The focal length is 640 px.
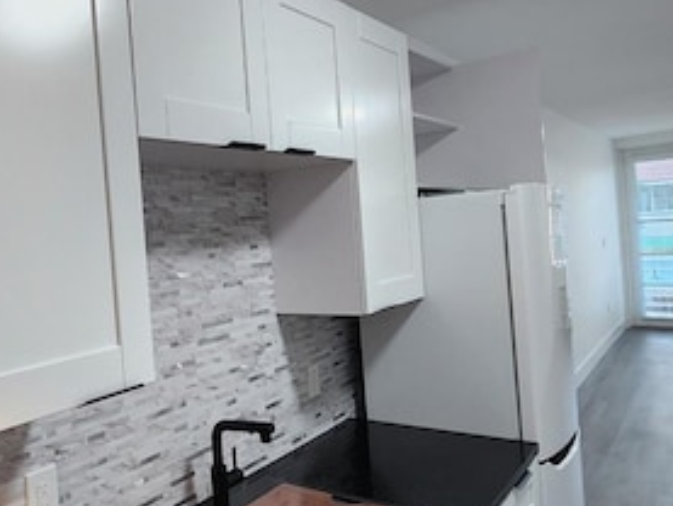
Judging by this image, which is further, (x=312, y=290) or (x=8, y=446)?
(x=312, y=290)

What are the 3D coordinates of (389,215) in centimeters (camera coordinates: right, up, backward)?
(14, 12, -209)

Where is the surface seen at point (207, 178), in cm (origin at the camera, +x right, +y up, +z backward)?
(-38, 21, -179)

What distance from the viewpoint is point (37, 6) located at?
3.09 ft

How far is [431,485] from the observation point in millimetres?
1921

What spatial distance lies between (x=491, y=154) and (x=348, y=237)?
3.63 feet

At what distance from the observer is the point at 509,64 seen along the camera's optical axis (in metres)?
2.77

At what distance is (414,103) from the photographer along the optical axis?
296 cm

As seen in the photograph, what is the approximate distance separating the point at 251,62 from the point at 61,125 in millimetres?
581

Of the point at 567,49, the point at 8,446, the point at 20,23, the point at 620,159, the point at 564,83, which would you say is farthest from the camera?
the point at 620,159

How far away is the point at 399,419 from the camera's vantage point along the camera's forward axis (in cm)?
243

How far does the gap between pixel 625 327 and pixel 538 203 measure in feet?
24.0

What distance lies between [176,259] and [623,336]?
784cm

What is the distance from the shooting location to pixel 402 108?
7.23 ft

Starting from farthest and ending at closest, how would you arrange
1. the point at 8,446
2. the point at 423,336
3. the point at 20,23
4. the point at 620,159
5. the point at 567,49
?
1. the point at 620,159
2. the point at 567,49
3. the point at 423,336
4. the point at 8,446
5. the point at 20,23

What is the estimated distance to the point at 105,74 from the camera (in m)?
1.06

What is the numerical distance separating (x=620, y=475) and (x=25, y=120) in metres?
4.34

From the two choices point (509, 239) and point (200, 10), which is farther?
point (509, 239)

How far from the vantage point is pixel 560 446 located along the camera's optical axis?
2.36 meters

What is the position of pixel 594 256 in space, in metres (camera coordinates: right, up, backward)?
(2.52, -0.03, -7.47)

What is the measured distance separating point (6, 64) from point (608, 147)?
8570 millimetres

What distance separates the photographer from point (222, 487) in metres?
1.69

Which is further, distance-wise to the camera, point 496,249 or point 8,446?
point 496,249
